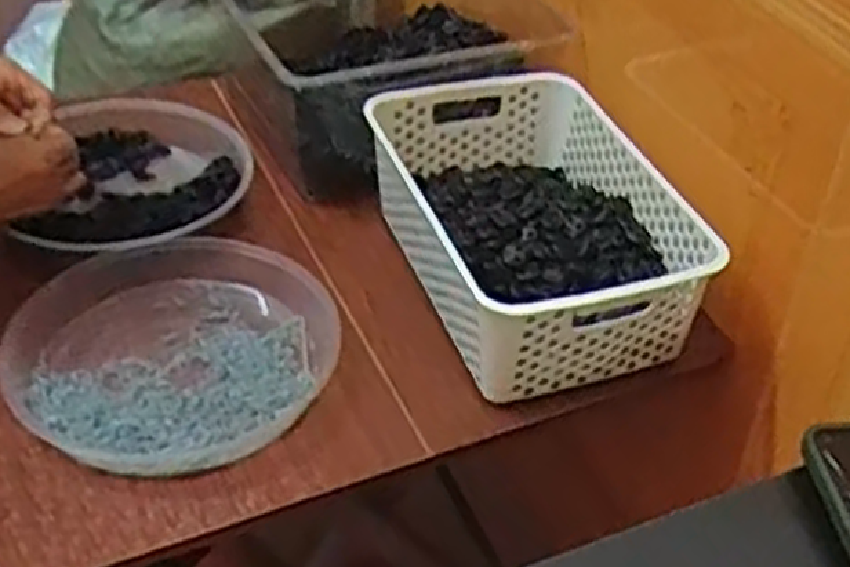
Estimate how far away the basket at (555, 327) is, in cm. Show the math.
Endpoints: (471, 79), (635, 373)
Real size ≈ 28.6 cm
Apparent size = √((635 - 471)² + (373 - 79)²) = 337 px
Focal length ≈ 1090 px
Depth = focal length × real size / apparent size = 1090 × 28.6 / 337 = 92.5 cm
